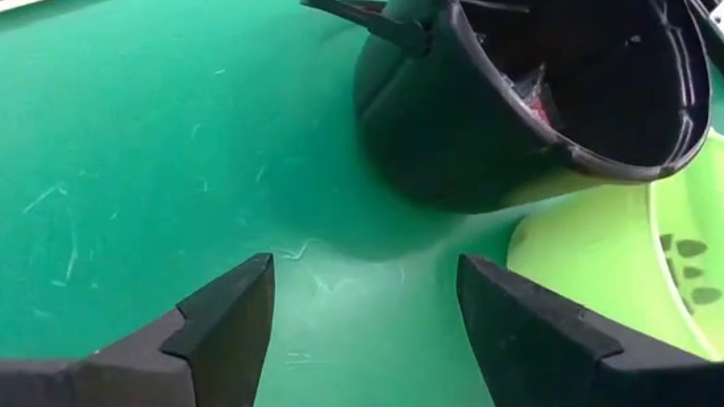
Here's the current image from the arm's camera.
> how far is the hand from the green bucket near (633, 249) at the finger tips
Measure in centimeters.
17.5
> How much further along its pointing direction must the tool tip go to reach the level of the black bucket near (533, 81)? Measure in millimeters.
207
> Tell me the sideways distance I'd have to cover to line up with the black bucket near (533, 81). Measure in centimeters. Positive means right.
+12.7
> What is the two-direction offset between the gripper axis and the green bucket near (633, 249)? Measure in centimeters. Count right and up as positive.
+14.1, -4.0
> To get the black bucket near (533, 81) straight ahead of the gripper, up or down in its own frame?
up
